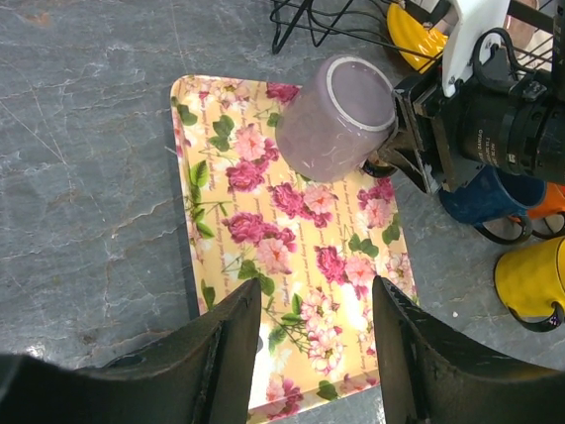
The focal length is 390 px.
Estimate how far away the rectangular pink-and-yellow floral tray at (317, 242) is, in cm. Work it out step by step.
Actual span ≈ 29.6 cm
Edge pixels: (259, 82), (330, 400)
Apparent span = √((330 − 259)² + (400 − 82)²) = 326 px
Distance = focal length × actual span / apparent span = 390 × 29.6 / 326 = 35.4 cm
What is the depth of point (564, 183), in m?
0.229
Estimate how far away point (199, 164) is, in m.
0.330
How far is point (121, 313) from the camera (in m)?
0.280
